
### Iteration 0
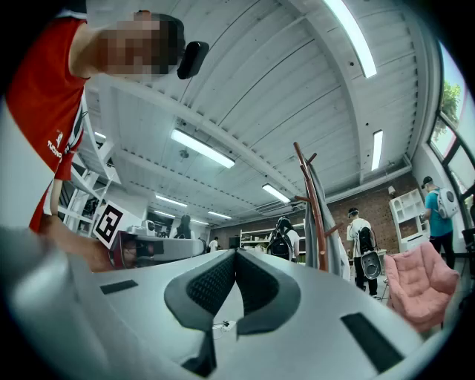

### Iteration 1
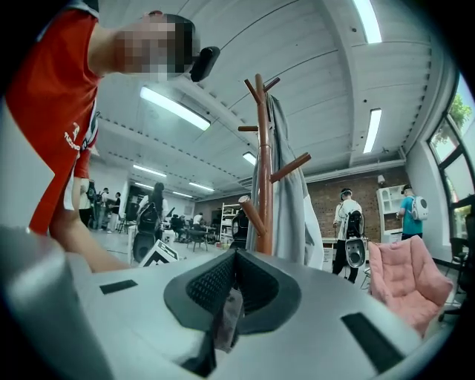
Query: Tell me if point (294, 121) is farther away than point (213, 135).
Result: No.
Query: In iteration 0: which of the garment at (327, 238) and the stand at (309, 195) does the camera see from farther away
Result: The stand.
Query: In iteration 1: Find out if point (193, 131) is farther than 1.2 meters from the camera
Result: Yes.
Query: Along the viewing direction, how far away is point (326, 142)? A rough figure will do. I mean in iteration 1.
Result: 2.0 meters.
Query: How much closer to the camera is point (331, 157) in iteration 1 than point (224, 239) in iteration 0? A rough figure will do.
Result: 2.2 meters.
